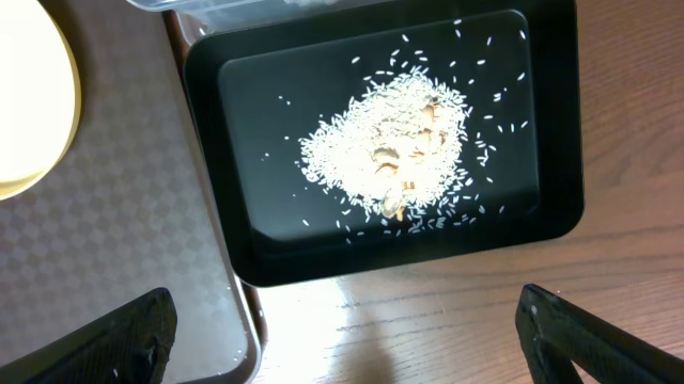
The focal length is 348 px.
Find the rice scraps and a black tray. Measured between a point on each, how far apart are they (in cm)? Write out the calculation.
Rice scraps: at (390, 155), depth: about 28.1 cm
Black tray: at (534, 230), depth: about 28.6 cm
Offset in the image plane: about 13.6 cm
Depth offset = 28.6 - 28.1 = 0.5 cm
Total distance = sqrt(offset in the image plane^2 + depth offset^2) = sqrt(13.6^2 + 0.5^2) = 13.6 cm
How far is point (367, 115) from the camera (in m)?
0.280
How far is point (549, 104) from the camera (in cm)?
27.3
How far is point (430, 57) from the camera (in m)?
0.275
